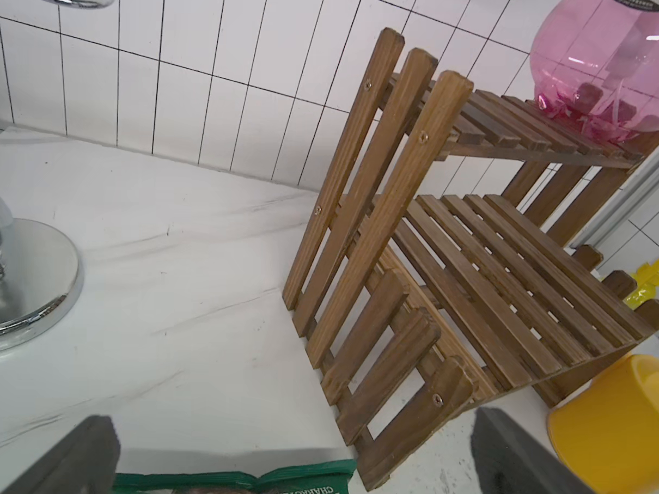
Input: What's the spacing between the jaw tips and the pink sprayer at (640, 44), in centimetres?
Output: 37.4 centimetres
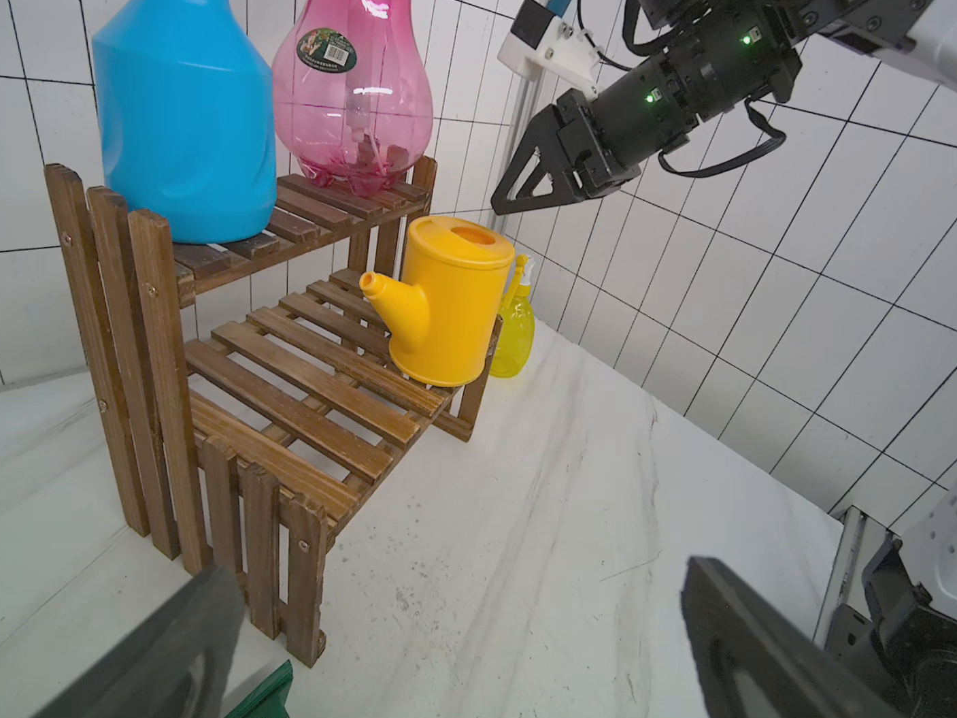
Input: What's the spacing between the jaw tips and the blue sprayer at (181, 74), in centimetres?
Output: 25.2 centimetres
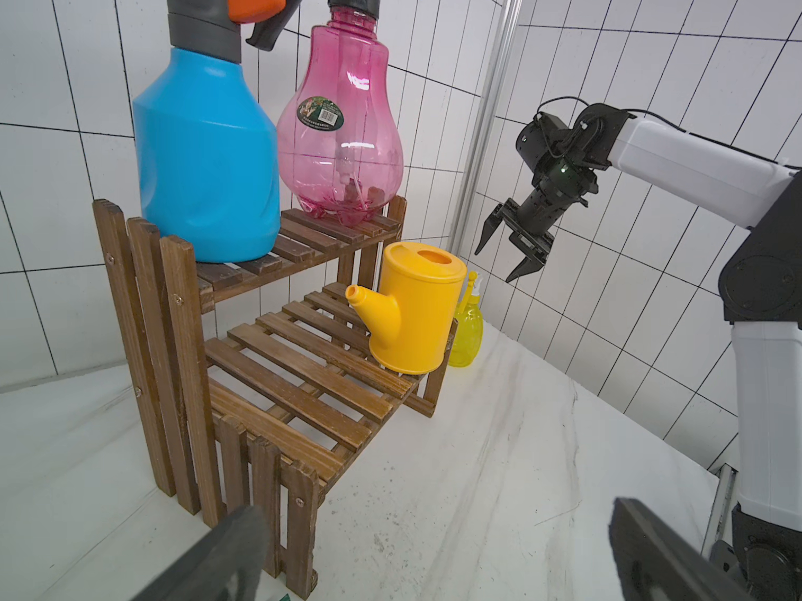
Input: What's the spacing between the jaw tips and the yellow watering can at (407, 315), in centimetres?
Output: 29.1 centimetres
